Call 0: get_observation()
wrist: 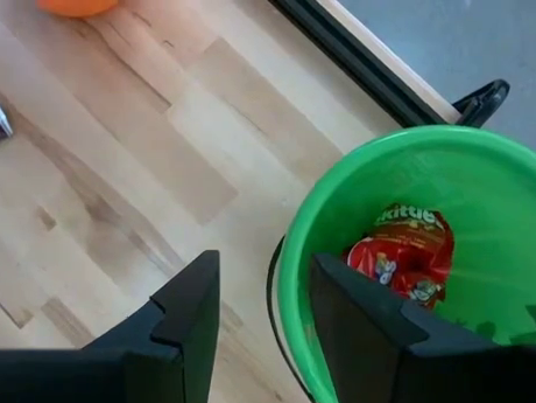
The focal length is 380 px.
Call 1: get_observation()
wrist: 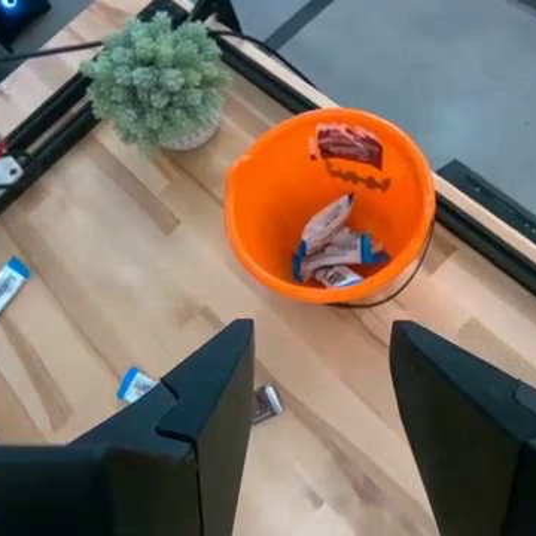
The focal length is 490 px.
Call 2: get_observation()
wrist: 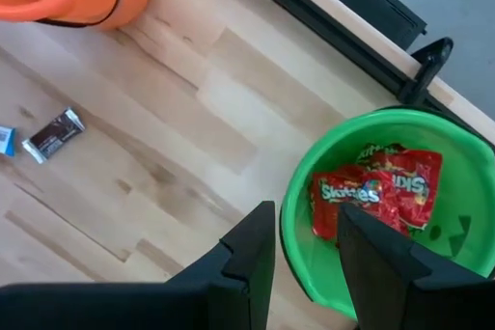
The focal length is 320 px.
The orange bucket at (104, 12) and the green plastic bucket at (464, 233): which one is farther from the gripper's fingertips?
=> the orange bucket
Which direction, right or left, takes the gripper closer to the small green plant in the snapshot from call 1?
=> left
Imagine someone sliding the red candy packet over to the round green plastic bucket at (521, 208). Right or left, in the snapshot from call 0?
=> right
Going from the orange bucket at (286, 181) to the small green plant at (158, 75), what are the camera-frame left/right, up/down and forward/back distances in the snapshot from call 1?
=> left 12.8 centimetres, then up 11.0 centimetres, then forward 2.1 centimetres
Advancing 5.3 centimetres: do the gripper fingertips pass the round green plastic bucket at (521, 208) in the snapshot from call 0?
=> no
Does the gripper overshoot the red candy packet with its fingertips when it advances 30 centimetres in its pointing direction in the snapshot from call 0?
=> yes
